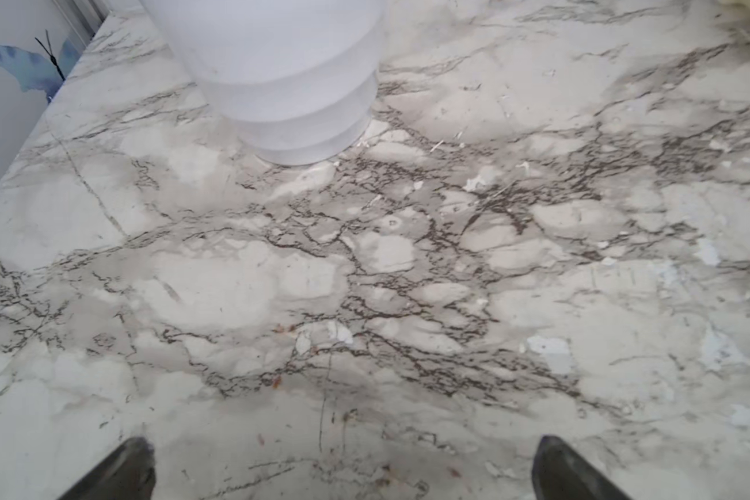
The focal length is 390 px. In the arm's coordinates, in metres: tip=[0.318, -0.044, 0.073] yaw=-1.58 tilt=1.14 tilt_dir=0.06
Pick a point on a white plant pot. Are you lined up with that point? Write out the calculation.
White plant pot: at (273, 48)
Spot straight below the gripper: (361, 487)
Offset right in the image ≈ -0.022 m
Offset up in the image ≈ 0.144 m
Image right, in the arm's axes = (cos(yaw), sin(yaw)) = (cos(-1.58), sin(-1.58)) = (-0.009, -1.000)
Image up, in the arm's axes = (-sin(yaw), cos(yaw)) = (1.000, -0.009)
Move = offset right * image right + offset up * image up = -0.022 * (-0.009, -1.000) + 0.144 * (1.000, -0.009) = (0.144, 0.021) m
Goal = tip + move = (0.318, -0.044) + (0.144, 0.021) = (0.462, -0.023) m
Length of the move = sqrt(0.144^2 + 0.021^2) = 0.146 m
Lined up (within 0.02 m)? 0.146 >= 0.02, so no
